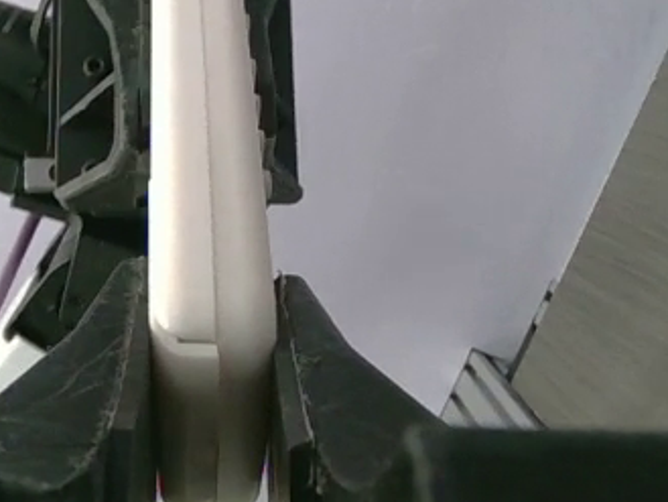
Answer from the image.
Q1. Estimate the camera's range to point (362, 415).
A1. About 8.7 centimeters from the camera.

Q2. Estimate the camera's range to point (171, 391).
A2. About 11.1 centimeters from the camera.

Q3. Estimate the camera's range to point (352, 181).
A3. About 75.2 centimeters from the camera.

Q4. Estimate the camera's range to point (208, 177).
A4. About 12.5 centimeters from the camera.

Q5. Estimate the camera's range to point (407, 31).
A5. About 72.4 centimeters from the camera.

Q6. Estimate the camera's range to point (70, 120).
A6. About 23.4 centimeters from the camera.

